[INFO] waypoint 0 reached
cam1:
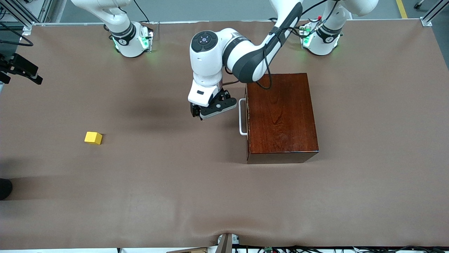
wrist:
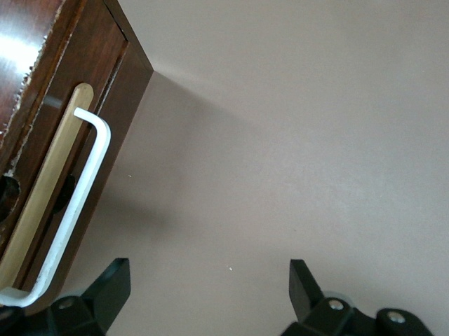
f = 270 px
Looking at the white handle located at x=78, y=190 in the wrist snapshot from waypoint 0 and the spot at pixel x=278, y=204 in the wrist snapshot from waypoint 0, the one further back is the spot at pixel x=278, y=204 in the wrist snapshot from waypoint 0.
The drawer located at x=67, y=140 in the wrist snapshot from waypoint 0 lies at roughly 0.218 metres from the camera.
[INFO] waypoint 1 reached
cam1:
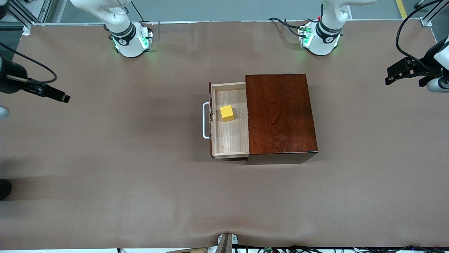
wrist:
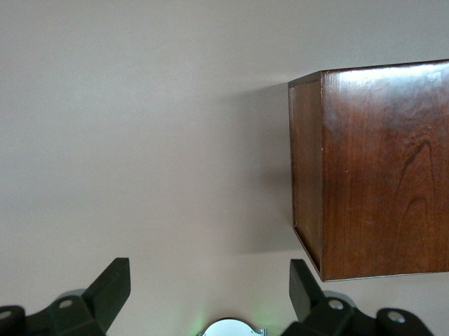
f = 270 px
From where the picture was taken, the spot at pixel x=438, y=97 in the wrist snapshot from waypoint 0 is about 0.404 metres away.
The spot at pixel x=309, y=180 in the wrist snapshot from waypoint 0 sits 0.392 metres from the camera.
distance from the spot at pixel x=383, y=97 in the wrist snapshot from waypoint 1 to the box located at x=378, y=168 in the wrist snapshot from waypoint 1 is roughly 0.108 metres
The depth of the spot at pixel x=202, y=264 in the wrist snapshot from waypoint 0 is 0.383 metres.
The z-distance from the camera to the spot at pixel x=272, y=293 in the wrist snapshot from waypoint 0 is 0.389 metres.
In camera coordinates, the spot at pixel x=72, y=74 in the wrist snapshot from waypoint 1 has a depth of 0.591 metres.
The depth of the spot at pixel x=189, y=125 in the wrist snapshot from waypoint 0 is 0.380 metres.
